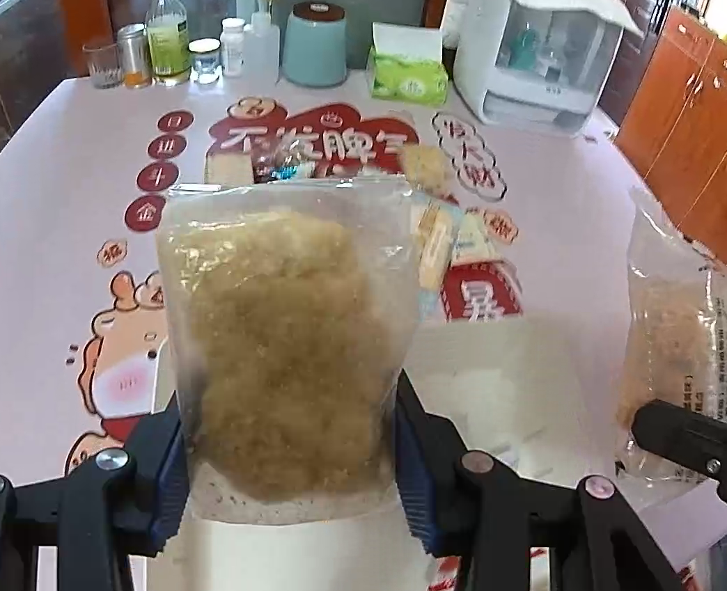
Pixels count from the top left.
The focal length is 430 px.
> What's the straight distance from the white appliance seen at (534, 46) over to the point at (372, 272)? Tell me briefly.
Roughly 26.7 inches.
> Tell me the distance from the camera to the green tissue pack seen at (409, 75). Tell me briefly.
Around 25.0 inches.
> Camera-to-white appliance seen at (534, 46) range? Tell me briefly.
Around 22.3 inches.
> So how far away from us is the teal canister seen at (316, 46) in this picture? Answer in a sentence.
The camera is 23.4 inches from the teal canister seen at (316, 46).
